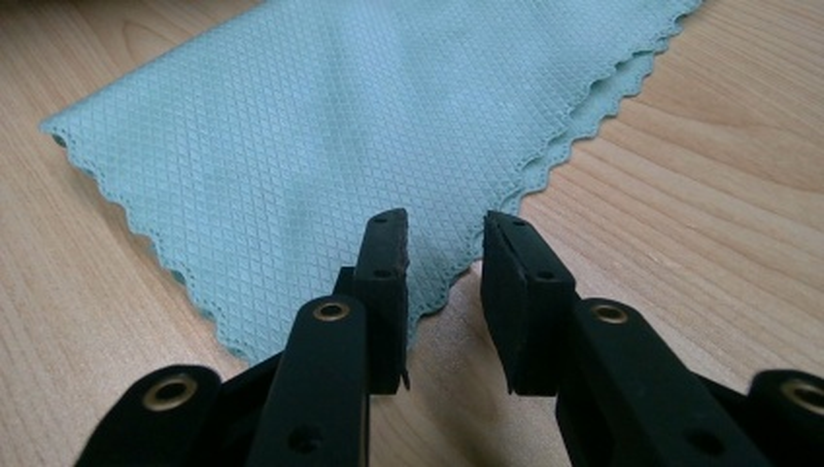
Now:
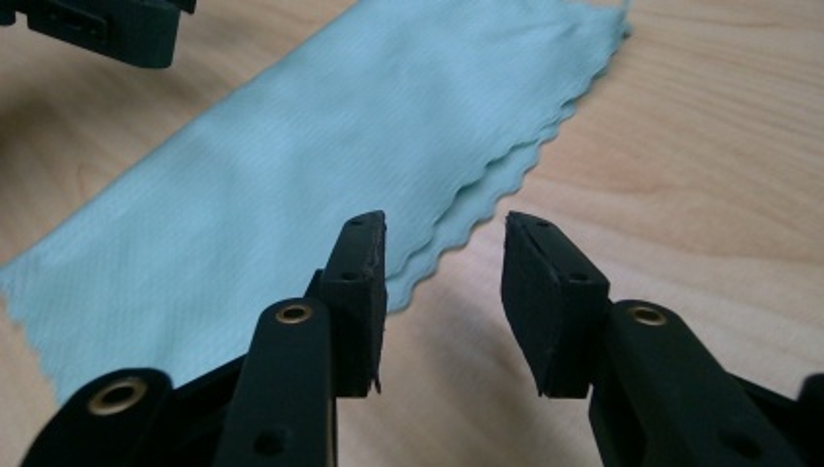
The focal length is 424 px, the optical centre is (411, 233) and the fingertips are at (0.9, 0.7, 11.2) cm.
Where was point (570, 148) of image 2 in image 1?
[658, 78]
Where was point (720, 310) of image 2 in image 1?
[806, 236]
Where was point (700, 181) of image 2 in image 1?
[789, 123]
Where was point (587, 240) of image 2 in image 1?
[674, 161]
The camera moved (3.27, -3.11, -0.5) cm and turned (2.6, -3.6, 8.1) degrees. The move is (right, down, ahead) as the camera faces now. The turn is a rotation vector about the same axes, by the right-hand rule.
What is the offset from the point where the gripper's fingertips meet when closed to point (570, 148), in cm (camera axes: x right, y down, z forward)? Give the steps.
Match in image 1: (658, 78)
Lens distortion: small
Without the rotation = (658, 78) rotated by (-2.6, 3.6, -8.1) degrees = (666, 58)
Shift in x = 666 - 570 = 96 px
Pixels from centre = 666 - 411 = 255 px
Depth = (focal length × move right - pixels from centre × move ahead) / shift = (424 × 3.27 - 255 × (-0.5)) / 96 = (1386.48 - (-127.5)) / 96 = 1513.98 / 96 = 15.8 cm
Right of the camera = (x - centre x) × depth / focal length = (570 - 411) × 15.8 / 424 = 5.9 cm
Down from the camera = (y - centre y) × depth / focal length = (148 - 233) × 15.8 / 424 = -3.2 cm
Offset = (right, down, depth) - fingertips = (5.9, -3.2, 15.8) - (0.9, 0.7, 11.2) = (5.0, -3.9, 4.6) cm
Is that point where the fingertips would close? no
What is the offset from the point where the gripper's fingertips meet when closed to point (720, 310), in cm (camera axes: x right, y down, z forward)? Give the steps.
Match in image 1: (806, 236)
Lens distortion: small
Without the rotation = (806, 236) rotated by (-2.6, 3.6, -8.1) degrees = (856, 195)
Shift in x = 856 - 720 = 136 px
Pixels from centre = 856 - 411 = 445 px
Depth = (focal length × move right - pixels from centre × move ahead) / shift = (424 × 3.27 - 445 × (-0.5)) / 136 = (1386.48 - (-222.5)) / 136 = 1608.98 / 136 = 11.8 cm
Right of the camera = (x - centre x) × depth / focal length = (720 - 411) × 11.8 / 424 = 8.6 cm
Down from the camera = (y - centre y) × depth / focal length = (310 - 233) × 11.8 / 424 = 2.1 cm
Offset = (right, down, depth) - fingertips = (8.6, 2.1, 11.8) - (0.9, 0.7, 11.2) = (7.7, 1.4, 0.6) cm
Is that point where the fingertips would close? no
